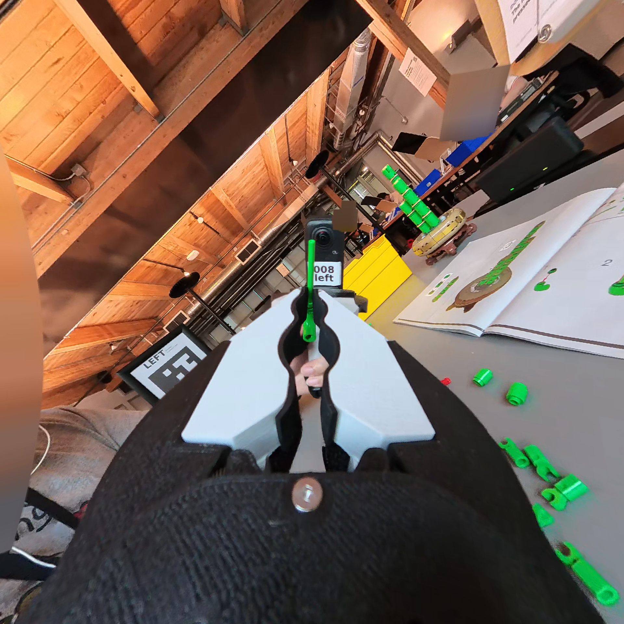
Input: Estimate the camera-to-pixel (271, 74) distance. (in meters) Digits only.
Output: 2.74
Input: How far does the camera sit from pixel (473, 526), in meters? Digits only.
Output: 0.05
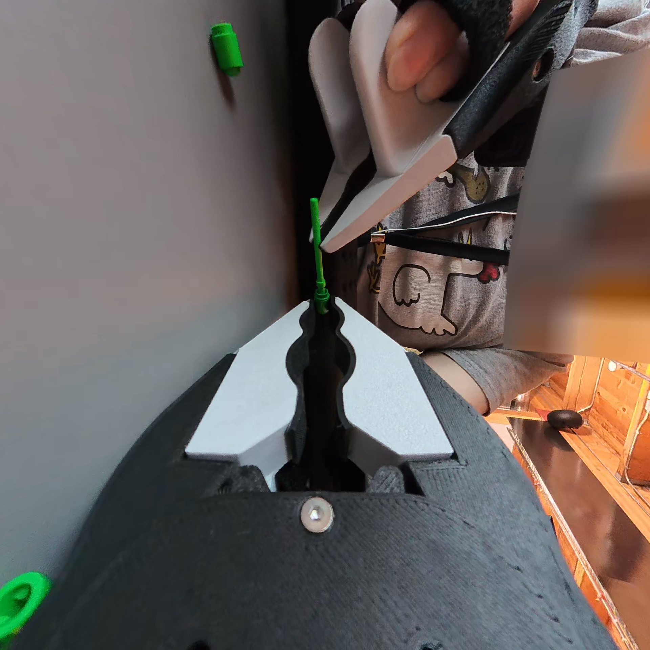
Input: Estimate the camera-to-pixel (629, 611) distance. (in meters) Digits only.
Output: 2.14
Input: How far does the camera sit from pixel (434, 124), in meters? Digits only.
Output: 0.11
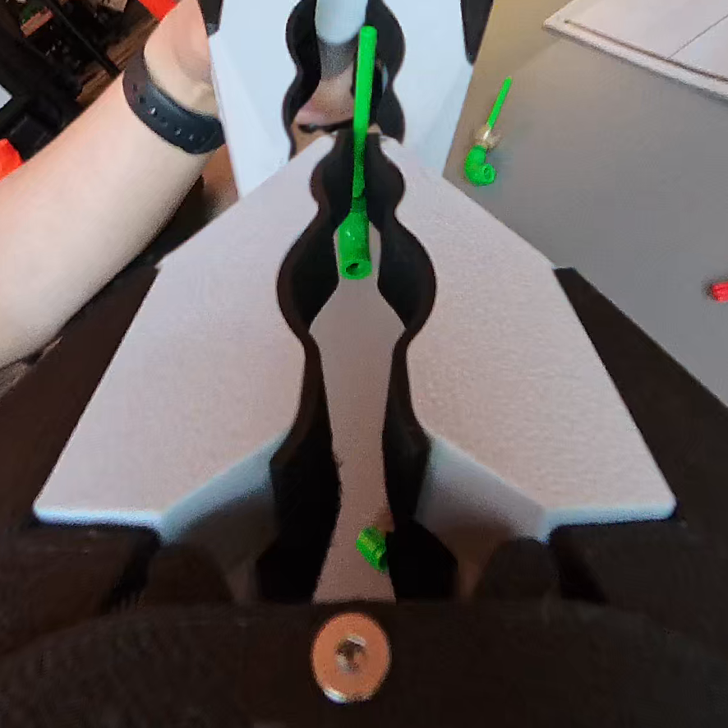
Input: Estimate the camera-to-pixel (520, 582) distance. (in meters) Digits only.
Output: 0.06
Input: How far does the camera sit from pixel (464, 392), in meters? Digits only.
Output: 0.08
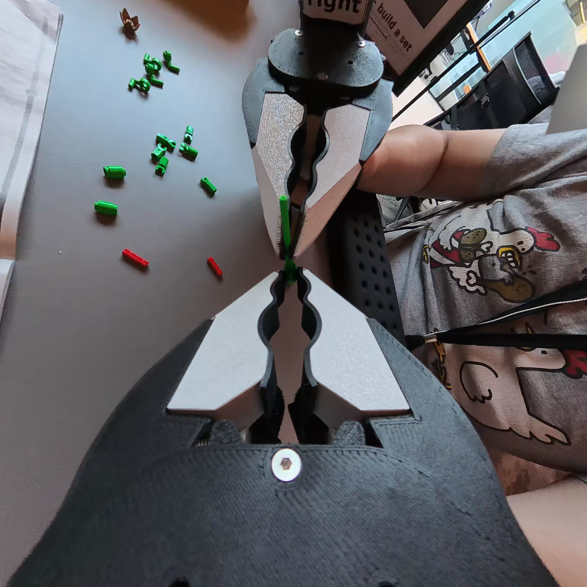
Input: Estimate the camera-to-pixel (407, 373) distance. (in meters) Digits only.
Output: 0.07
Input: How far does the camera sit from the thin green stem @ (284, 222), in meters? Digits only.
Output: 0.11
